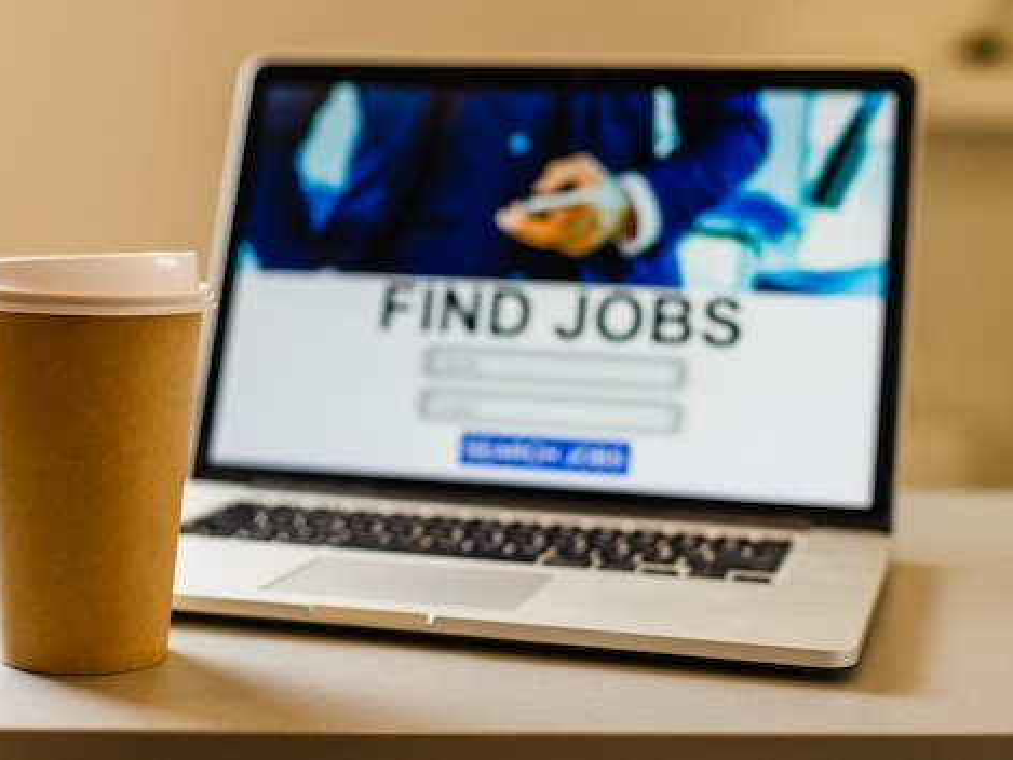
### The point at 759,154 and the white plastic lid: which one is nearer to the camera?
The white plastic lid.

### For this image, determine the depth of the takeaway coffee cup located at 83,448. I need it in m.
Approximately 0.859 m.

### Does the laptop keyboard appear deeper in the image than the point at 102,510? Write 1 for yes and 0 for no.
1

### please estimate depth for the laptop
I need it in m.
Approximately 1.162 m.

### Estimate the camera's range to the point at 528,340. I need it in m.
Approximately 1.166 m.

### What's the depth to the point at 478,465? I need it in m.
Approximately 1.152 m.

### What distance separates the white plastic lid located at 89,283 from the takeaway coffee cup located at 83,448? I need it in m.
Approximately 0.055 m.

